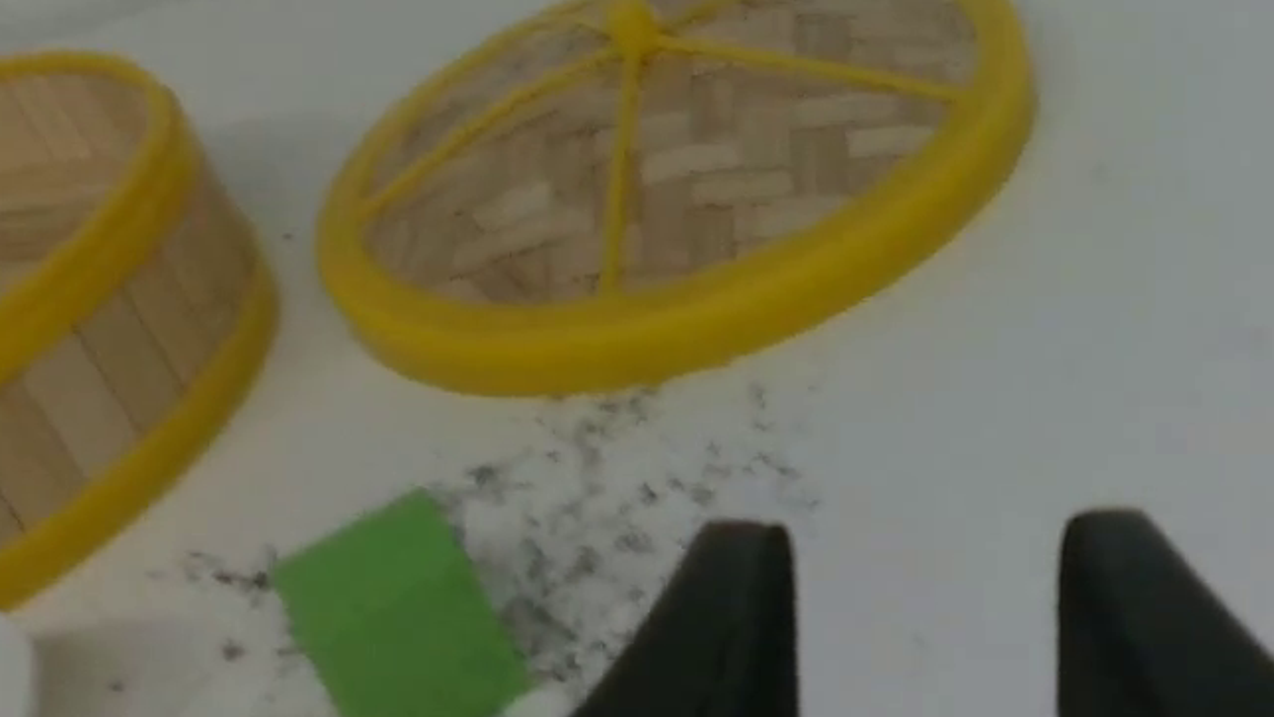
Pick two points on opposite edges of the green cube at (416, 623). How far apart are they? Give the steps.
Physical size ≈ 3.4 cm
Endpoints: (319, 677), (480, 589)
Size in the image = √((480 − 319)² + (677 − 589)²) = 183 px
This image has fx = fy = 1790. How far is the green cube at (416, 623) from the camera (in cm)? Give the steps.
Depth = focal length × physical size ÷ size in the image = 1790 × 3.4 ÷ 183 = 33.3 cm
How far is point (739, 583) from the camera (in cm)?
10.4
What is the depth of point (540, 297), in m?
0.463
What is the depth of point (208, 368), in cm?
48.7
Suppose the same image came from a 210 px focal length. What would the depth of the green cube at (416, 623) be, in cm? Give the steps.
Depth = focal length × physical size ÷ size in the image = 210 × 3.4 ÷ 183 = 3.9 cm
